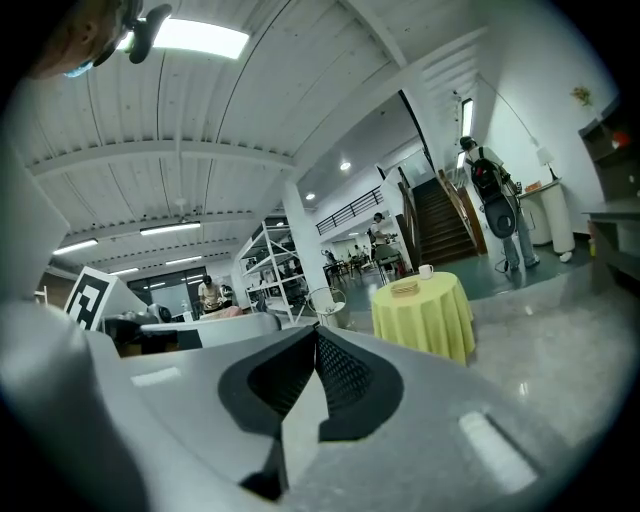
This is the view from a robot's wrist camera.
Question: Work out how far point (375, 164) is from the camera's viewpoint. A rough figure will do.
Answer: 7.0 m

Question: Please identify which of point (288, 121) and the small white cup seen at (425, 272) is nearest the camera.
Answer: the small white cup seen at (425, 272)

Question: Do you think point (291, 195) or point (246, 207) is closer to the camera?
Answer: point (291, 195)

